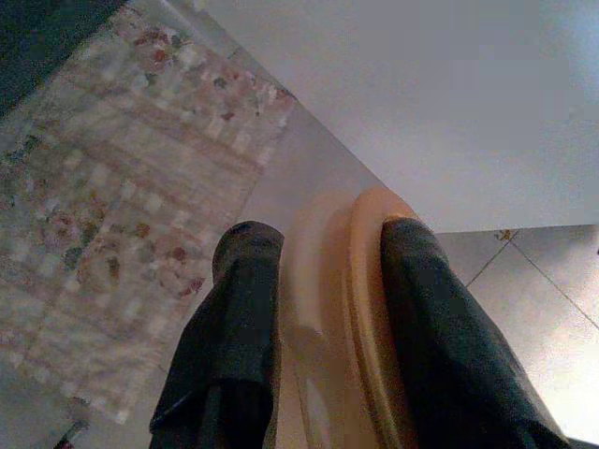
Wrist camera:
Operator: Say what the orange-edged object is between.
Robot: Two black gripper fingers.
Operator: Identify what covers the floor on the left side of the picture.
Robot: It is a pale rug or cloth with a floral and checked pattern.
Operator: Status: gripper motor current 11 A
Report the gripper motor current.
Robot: 11 A
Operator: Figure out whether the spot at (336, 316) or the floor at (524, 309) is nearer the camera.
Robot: The spot at (336, 316)
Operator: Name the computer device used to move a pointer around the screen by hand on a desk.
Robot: A mouse.
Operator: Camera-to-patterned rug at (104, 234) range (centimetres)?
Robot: 63.9 cm
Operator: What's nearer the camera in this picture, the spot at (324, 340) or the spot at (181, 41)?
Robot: The spot at (324, 340)
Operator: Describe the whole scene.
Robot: The view looks down past a dark gripper at an indoor floor with pale tiles. Something smooth in orange and beige is near the bottom centre. A flowery mat lies to one side, and a plain white surface fills the upper right.
